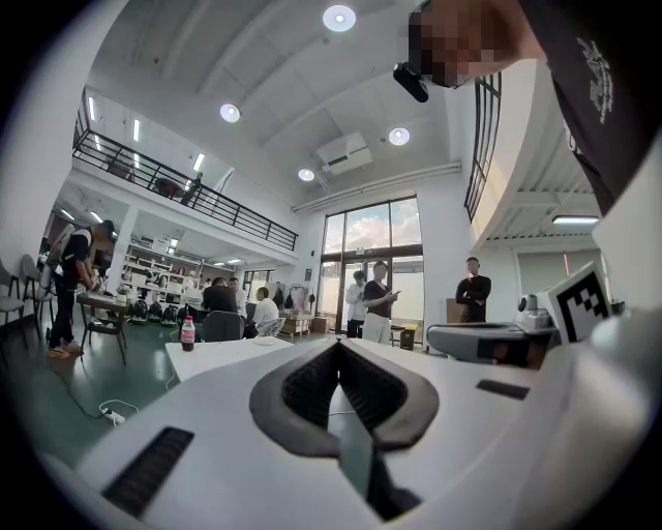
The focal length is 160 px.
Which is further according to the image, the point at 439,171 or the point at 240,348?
the point at 439,171

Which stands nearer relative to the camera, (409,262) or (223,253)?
(409,262)

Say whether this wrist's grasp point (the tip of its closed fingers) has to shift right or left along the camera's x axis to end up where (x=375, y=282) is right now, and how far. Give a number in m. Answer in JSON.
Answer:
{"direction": "right", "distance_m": 0.529}

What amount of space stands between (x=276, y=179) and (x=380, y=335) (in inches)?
236.08

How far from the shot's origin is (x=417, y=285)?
3.900 m

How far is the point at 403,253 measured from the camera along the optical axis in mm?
4231

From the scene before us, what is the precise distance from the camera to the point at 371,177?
15.625ft

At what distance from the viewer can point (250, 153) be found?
13.706 feet

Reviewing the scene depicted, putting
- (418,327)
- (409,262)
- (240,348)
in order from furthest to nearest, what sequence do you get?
(409,262)
(418,327)
(240,348)

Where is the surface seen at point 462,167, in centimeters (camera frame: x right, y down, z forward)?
(350.6, -262.4, 308.0)

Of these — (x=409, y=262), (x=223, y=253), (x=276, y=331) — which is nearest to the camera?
(x=276, y=331)

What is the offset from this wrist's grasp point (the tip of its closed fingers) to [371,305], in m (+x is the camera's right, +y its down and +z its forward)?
(0.434, 0.424, 1.607)

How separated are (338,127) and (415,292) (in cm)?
510.7

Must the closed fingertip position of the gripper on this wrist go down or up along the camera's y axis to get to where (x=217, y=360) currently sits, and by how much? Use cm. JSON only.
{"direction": "down", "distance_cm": 35.5}

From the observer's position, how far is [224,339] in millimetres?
1321

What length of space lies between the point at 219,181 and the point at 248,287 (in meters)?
4.653

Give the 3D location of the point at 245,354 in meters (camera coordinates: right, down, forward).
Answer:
(-0.430, 0.447, 0.648)

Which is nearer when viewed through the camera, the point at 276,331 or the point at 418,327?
the point at 276,331

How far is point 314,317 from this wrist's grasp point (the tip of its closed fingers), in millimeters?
5016

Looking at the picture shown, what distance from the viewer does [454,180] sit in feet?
11.682

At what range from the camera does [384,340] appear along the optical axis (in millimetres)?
1652

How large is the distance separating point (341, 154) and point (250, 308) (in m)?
4.565

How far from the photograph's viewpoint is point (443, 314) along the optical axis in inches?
121.52

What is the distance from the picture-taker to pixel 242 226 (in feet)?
14.415

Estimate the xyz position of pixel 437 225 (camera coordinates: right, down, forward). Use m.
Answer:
(2.790, -1.048, 3.679)

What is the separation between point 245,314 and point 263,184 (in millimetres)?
4500

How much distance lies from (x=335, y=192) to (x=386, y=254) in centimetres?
289.9
